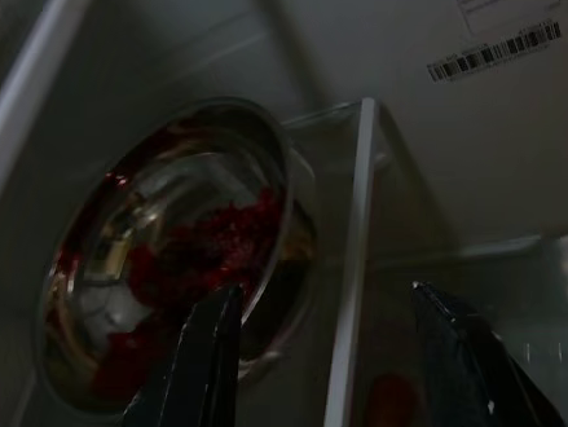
how far is the spot at (75,236) from the spot at (247,42) in real life
[A] 1154 millimeters
[B] 171 millimeters
[C] 323 millimeters
[D] 610 millimeters
[B] 171 millimeters
Depth of the spot at (75,236) from the viewer?
[A] 326 millimeters
[B] 661 millimeters
[C] 1341 millimeters
[A] 326 millimeters
Now determine: the spot at (207,405) or the spot at (69,295), which is farther from the camera?
[A] the spot at (207,405)
[B] the spot at (69,295)
[B] the spot at (69,295)
